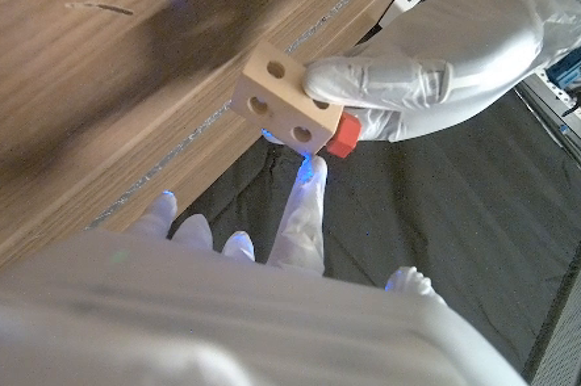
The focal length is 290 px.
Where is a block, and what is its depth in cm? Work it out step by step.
Pixel: (284, 97)
Edge pixels: (243, 71), (335, 132)
Span in pixels = sqrt((335 - 243)**2 + (132 - 71)**2) = 110 px
Physical span ~ 5.7 cm
Distance = focal length * physical span / span in pixels = 290 * 5.7 / 110 = 15.0 cm
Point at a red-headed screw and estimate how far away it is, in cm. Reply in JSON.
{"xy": [343, 138], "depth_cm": 16.8}
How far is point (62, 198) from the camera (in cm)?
22.1
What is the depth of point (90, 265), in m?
0.065
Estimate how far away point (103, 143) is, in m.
0.213
